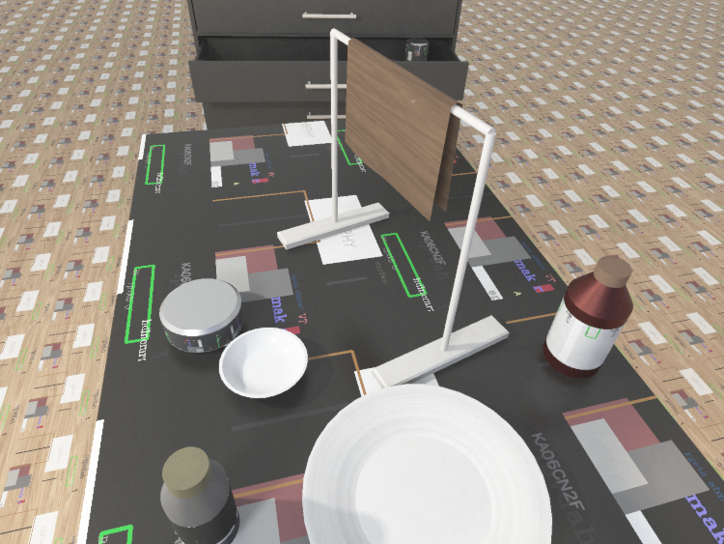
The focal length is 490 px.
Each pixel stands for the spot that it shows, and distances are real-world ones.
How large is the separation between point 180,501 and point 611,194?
2001 millimetres

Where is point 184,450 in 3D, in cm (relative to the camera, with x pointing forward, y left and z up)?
(34.5, 12.2, -12.3)

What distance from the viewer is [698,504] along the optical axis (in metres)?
0.424

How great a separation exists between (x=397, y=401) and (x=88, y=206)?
1677 mm

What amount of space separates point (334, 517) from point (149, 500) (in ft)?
0.511

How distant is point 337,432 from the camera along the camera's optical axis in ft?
1.454

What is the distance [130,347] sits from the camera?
20.96 inches

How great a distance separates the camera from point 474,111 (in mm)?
2470

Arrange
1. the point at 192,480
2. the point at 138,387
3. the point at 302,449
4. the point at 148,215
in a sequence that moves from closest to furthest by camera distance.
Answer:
the point at 192,480, the point at 302,449, the point at 138,387, the point at 148,215

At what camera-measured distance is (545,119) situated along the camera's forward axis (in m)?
2.432

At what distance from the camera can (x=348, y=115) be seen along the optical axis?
53.5cm

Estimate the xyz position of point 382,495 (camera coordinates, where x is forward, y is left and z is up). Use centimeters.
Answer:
(41.9, -1.8, -18.8)

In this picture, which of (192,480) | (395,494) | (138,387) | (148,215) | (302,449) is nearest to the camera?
(192,480)

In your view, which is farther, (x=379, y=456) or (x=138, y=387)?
(x=138, y=387)

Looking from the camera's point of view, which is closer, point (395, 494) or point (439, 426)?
point (395, 494)

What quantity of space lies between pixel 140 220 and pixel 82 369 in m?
0.749

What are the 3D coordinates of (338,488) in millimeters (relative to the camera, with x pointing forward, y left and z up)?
(417, 20, -181)

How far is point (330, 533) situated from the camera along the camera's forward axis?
38.4 cm

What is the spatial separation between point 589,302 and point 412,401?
0.191 meters

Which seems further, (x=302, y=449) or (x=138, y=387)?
(x=138, y=387)

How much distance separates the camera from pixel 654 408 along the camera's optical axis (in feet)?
1.622

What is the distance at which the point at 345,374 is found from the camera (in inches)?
20.25

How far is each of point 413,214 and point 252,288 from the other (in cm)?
26.6
